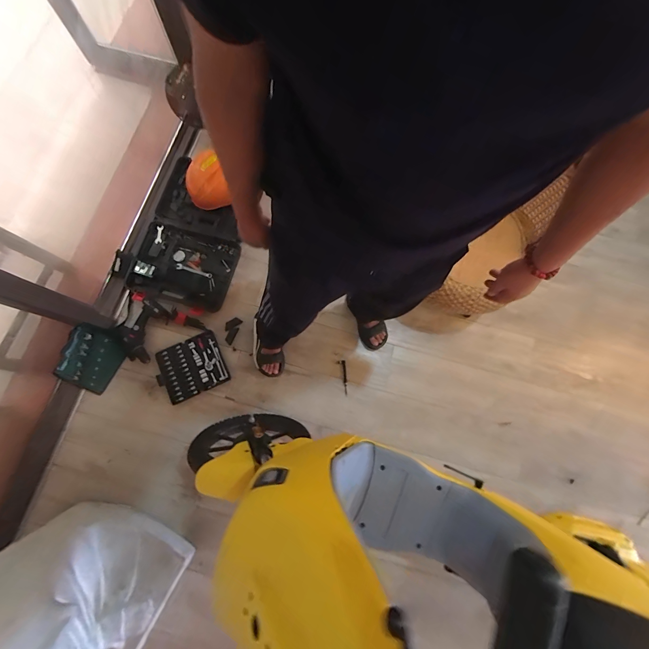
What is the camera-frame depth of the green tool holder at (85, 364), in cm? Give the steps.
Opposite edges: (109, 329), (84, 390)
True size across the line of sight ≈ 26.4 cm
Apparent size = √((109 - 84)² + (390 - 329)²) = 66 px
Focal length ≈ 310 px
Depth = focal length · true size / apparent size = 310 · 26.4 / 66 = 124.0 cm
